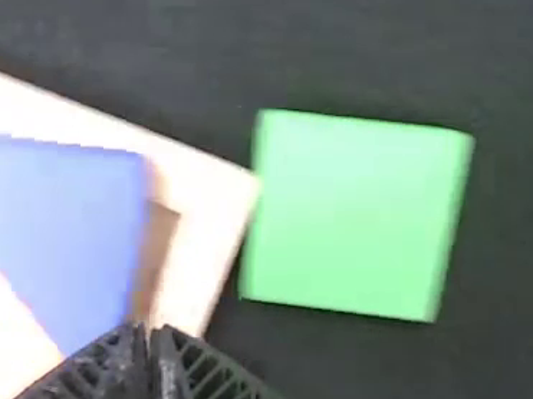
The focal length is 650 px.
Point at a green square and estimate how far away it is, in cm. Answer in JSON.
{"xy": [359, 203], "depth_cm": 12.0}
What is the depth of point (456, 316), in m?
0.136
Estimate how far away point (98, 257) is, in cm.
12.2
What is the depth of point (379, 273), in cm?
12.3
